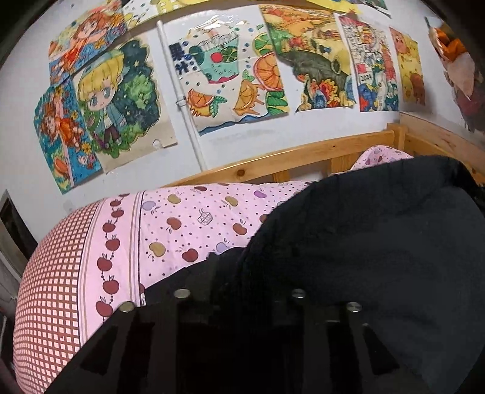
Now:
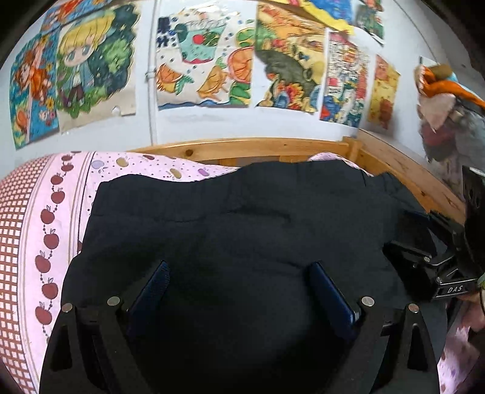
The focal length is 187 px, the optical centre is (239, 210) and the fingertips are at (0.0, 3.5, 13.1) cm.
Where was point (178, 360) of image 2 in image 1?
out of view
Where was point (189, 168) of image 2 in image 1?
[245, 192]
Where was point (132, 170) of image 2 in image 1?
[185, 205]
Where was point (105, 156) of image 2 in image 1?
[156, 196]
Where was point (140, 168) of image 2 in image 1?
[194, 201]
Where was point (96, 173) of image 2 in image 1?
[149, 215]
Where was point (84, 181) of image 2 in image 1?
[138, 225]
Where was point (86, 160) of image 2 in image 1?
[136, 203]
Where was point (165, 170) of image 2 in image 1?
[221, 199]
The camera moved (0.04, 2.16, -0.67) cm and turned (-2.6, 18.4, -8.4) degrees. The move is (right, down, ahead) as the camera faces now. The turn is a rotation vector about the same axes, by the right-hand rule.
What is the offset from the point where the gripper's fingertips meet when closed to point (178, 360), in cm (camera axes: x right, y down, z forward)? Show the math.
In image 1: out of view, so can't triangulate
Depth by eye ≈ 6.9 cm
Right of the camera ≈ -3.2 cm
Down from the camera ≈ 7.7 cm
From the fingertips = (right, down, depth) − fingertips = (-3.2, 7.7, 6.9) − (0.0, 3.5, 13.1) = (-3.2, 4.2, -6.2) cm
Between the fingers? no
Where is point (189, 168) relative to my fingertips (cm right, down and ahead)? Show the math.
In image 1: (245, 192)
Lens distortion: too large to triangulate
Depth by eye ≈ 29.2 cm
Right of the camera ≈ -8.2 cm
Down from the camera ≈ -7.0 cm
From the fingertips = (right, down, depth) − fingertips = (-8.2, -7.0, 29.2) − (0.0, 3.5, 13.1) = (-8.2, -10.5, 16.1) cm
Between the fingers? no
